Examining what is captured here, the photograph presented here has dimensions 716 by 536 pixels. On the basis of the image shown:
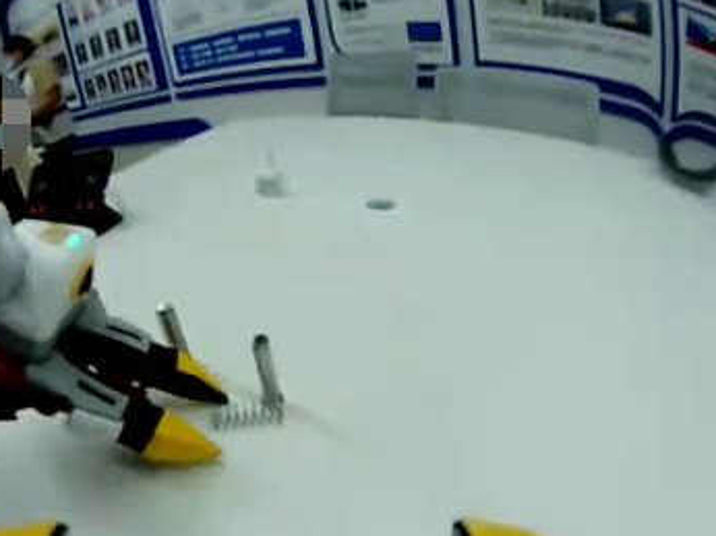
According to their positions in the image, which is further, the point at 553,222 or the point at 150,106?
the point at 150,106

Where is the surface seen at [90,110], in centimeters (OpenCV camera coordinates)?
(-220.7, -145.9, 307.6)

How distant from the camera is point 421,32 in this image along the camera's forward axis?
1.937 m

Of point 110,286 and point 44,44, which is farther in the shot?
point 44,44

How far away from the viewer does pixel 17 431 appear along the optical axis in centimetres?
25.4

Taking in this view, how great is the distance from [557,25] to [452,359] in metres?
1.991

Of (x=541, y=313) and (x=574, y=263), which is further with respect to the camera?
(x=574, y=263)

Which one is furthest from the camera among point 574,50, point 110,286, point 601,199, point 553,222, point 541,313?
point 574,50

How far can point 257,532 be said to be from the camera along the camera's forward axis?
0.672 ft

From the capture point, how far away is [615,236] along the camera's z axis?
50.8cm

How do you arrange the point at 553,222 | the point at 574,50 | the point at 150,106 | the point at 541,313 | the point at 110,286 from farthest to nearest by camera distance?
1. the point at 150,106
2. the point at 574,50
3. the point at 553,222
4. the point at 110,286
5. the point at 541,313

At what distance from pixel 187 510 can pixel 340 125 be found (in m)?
1.004

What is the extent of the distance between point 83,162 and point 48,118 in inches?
70.68

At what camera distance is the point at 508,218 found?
1.795 feet

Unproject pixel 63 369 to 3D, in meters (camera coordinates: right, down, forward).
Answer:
(-0.164, 0.054, 0.198)

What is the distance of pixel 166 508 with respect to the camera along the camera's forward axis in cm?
21.3

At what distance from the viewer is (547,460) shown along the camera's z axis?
242 mm

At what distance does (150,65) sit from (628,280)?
316.2cm

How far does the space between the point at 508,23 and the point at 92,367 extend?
214.2 cm

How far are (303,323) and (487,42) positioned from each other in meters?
1.980

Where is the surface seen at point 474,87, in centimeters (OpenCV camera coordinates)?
(30.9, -45.1, 100.5)

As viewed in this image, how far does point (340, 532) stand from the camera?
0.207m

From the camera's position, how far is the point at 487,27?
179.7 cm
